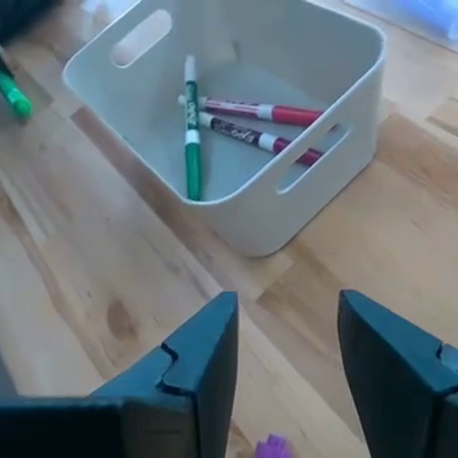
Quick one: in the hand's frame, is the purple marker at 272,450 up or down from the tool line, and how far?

4.6 in down

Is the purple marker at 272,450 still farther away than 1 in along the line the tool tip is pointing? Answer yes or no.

yes

